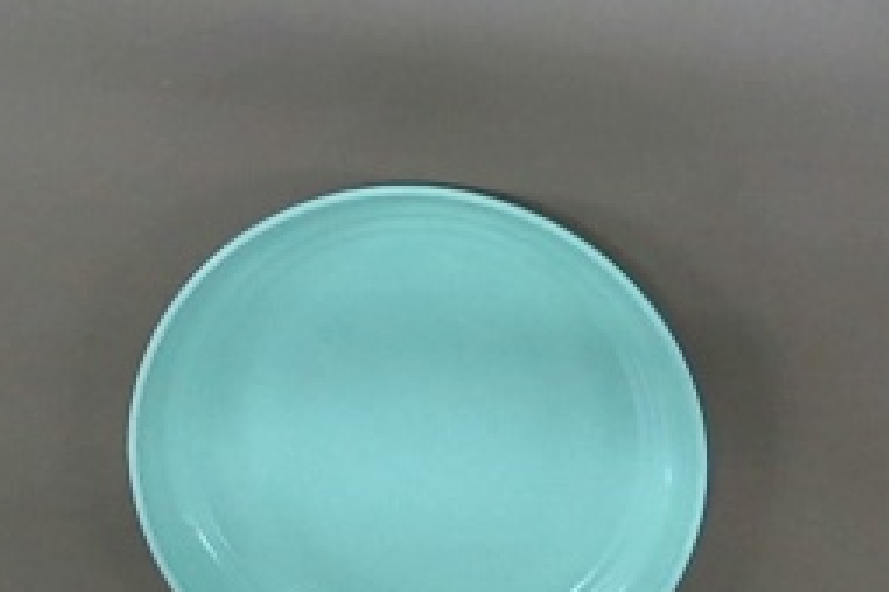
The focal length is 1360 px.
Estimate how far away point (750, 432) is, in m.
0.479
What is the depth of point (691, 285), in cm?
46.9
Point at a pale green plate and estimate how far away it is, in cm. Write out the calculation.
Position in the image: (421, 422)
Edge pixels: (131, 455), (705, 455)
Size in the image = 705 - 131 = 574 px
True size ≈ 19.7 cm
Distance = focal length · true size / size in the image = 1360 · 19.7 / 574 = 46.7 cm
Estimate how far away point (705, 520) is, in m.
0.487
